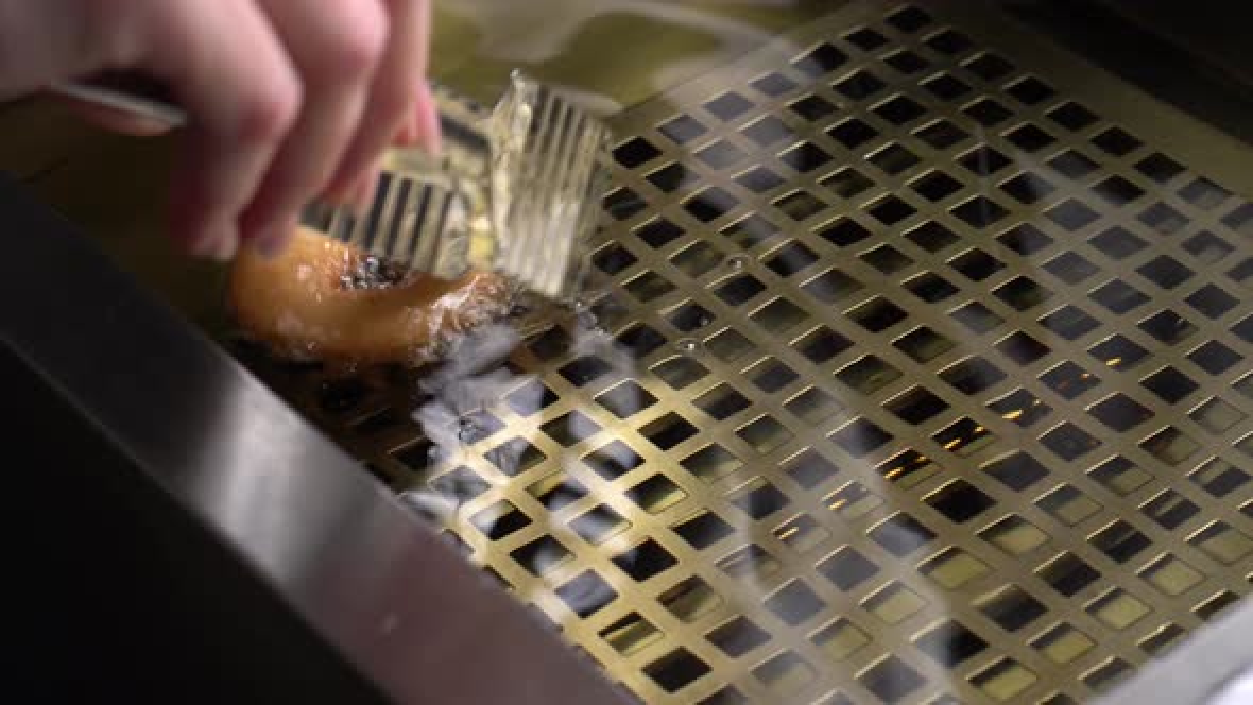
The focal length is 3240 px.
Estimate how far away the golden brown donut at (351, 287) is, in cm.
99.3
